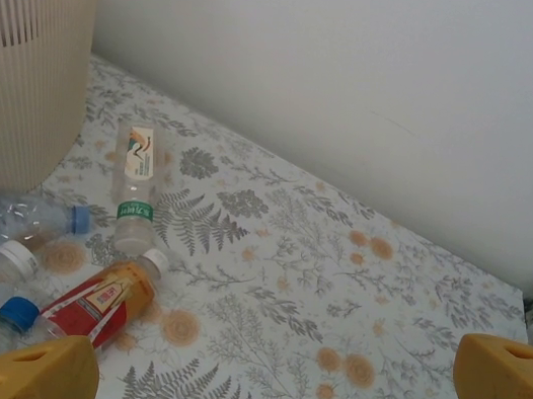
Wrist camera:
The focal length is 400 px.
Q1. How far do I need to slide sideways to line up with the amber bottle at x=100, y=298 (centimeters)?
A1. 15.7 centimeters to the left

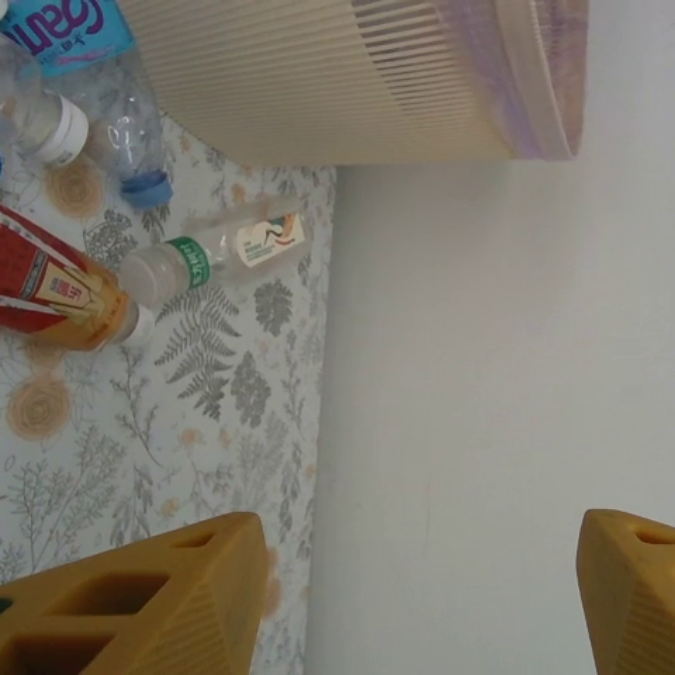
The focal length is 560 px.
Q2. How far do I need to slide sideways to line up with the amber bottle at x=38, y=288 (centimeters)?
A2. 20.3 centimeters to the left

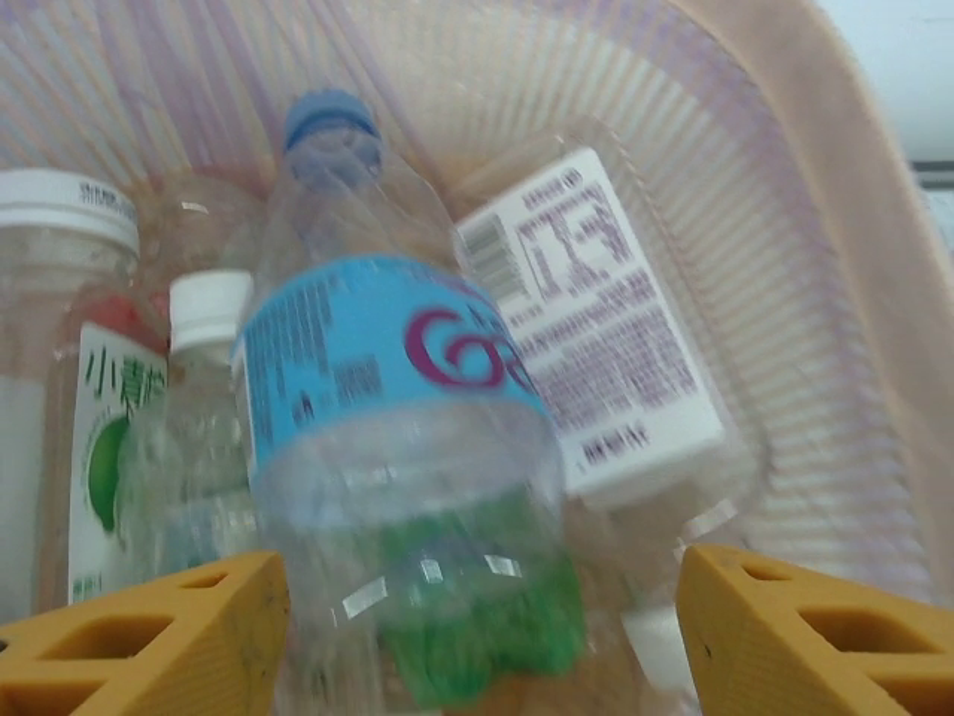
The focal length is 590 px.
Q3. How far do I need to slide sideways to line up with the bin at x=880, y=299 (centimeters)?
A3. 8.7 centimeters to the right

